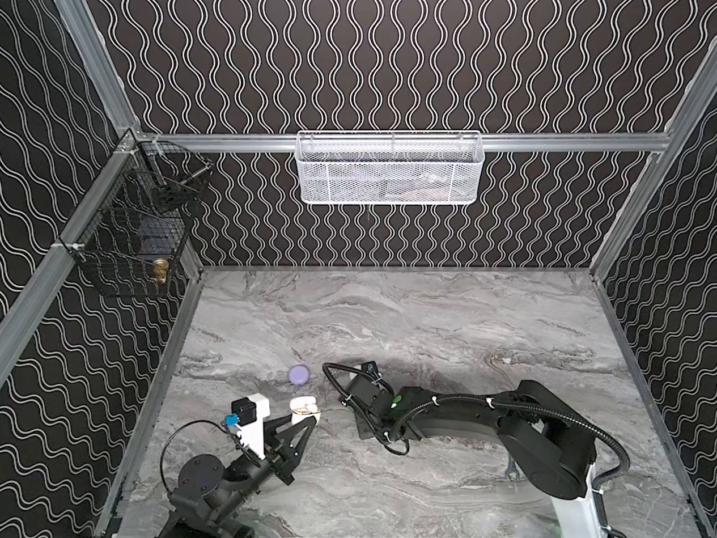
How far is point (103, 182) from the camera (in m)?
0.833
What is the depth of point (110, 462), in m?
0.889
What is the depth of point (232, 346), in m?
1.066
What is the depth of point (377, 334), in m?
1.089
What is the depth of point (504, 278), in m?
1.216
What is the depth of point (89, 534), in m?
0.835
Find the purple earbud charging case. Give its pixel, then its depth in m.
(299, 375), 1.004 m
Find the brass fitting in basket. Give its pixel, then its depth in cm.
(159, 265), 83.2 cm
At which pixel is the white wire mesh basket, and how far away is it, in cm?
(341, 168), 103.8 cm
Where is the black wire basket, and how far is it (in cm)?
(131, 238), 95.8 cm
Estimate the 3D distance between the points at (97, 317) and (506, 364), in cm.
90.1
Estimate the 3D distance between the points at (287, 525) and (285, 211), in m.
0.753
